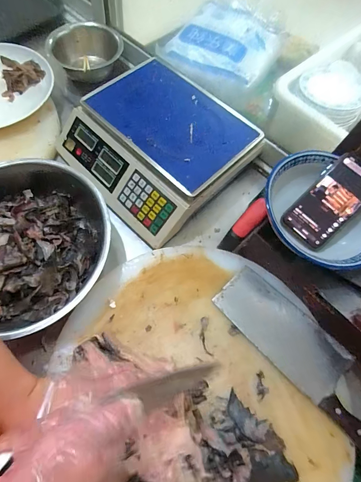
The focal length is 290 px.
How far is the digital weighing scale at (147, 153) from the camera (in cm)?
60.1
